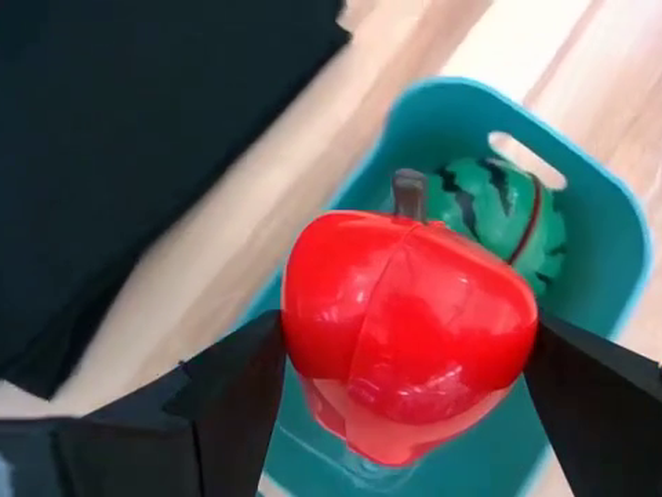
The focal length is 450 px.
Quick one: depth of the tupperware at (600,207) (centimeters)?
15.3 centimeters
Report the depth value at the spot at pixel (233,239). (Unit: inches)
7.8 inches
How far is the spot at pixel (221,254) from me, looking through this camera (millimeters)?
197 millimeters
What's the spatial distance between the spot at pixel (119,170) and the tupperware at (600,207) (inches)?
7.3 inches
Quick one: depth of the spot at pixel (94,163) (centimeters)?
18.8 centimeters
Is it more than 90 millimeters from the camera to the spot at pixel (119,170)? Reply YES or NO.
YES
